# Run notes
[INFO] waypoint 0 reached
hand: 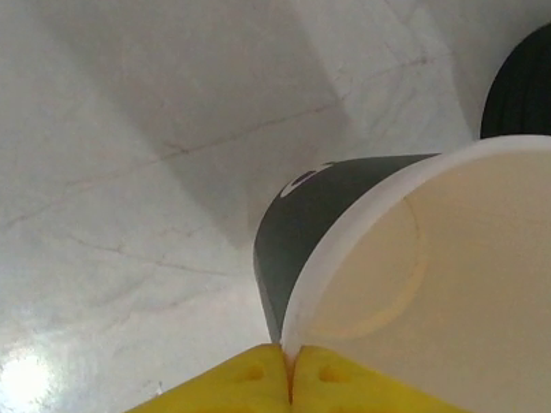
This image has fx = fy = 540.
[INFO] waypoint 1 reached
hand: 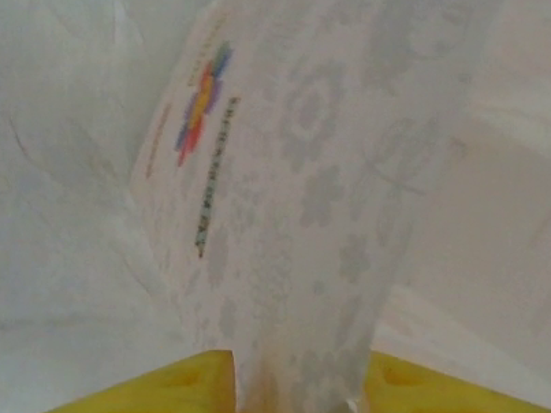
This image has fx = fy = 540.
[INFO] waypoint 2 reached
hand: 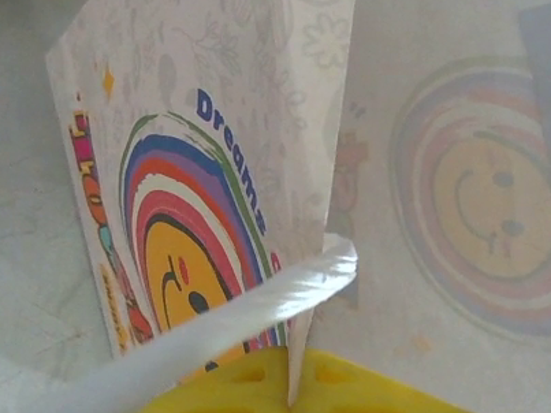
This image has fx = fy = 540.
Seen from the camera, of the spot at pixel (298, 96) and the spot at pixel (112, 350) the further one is the spot at pixel (112, 350).
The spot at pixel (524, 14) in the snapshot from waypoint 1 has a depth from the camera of 37.8 centimeters.
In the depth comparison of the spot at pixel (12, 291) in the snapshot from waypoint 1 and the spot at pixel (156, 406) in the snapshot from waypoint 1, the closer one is the spot at pixel (156, 406) in the snapshot from waypoint 1.
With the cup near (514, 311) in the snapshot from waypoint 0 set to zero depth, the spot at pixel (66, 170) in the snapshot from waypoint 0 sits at 2.6 centimeters.
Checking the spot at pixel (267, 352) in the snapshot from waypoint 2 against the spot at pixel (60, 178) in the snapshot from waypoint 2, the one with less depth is the spot at pixel (267, 352) in the snapshot from waypoint 2.
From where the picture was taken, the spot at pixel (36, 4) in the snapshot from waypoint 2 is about 34.3 centimeters away.
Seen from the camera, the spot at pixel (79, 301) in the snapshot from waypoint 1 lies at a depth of 31.8 centimeters.
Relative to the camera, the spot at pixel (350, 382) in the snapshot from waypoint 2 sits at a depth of 7.7 centimeters.
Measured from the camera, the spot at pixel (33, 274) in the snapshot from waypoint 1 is 30.7 centimeters away.
